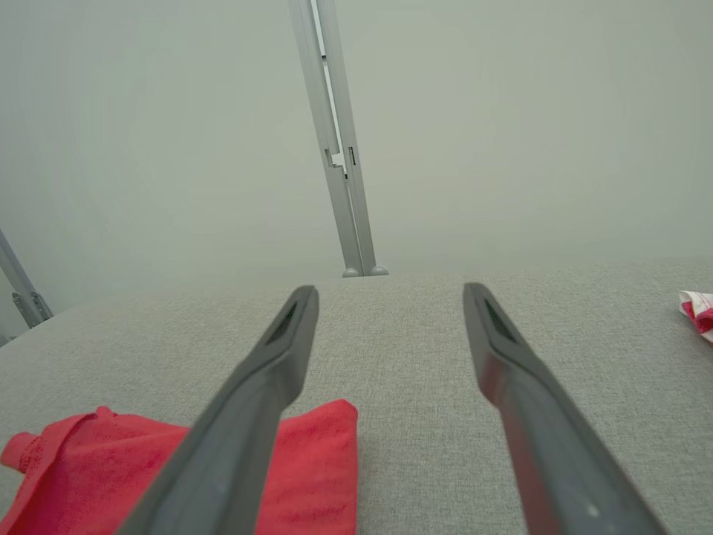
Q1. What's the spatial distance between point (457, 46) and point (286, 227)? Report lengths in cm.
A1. That's roughly 48.9 cm.

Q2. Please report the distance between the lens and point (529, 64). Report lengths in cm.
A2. Estimated at 58.9 cm.

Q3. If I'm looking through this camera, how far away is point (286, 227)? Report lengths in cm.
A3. Looks like 83.2 cm.

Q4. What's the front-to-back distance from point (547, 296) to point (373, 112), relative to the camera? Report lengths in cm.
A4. Depth difference is 31.1 cm.

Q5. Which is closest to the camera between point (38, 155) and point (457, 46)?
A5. It looks like point (457, 46) is nearer.

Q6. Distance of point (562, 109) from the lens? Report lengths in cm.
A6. Depth: 60.4 cm.

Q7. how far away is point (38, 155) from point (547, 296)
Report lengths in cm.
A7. Best guess: 114.3 cm.

